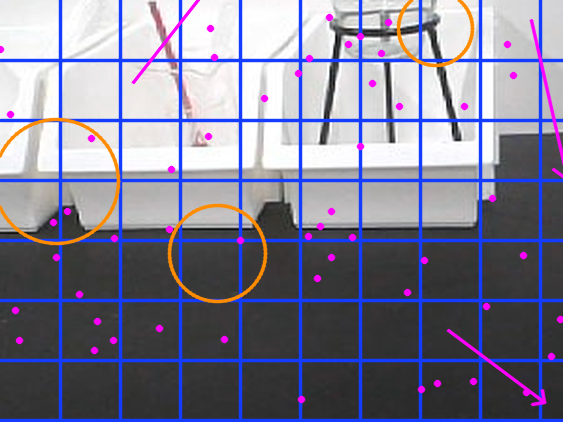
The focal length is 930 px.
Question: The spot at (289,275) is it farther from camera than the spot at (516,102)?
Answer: Nope

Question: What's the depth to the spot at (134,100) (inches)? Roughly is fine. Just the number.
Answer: 31

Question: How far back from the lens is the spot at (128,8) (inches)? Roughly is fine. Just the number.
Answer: 33

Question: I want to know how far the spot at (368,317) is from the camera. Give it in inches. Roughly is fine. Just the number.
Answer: 21

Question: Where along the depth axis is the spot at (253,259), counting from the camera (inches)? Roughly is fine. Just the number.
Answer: 25

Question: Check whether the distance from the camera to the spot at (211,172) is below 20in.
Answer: Nope

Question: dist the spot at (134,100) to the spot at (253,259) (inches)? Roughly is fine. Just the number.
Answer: 9

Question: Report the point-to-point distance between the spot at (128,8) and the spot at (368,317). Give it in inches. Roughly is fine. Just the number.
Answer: 17

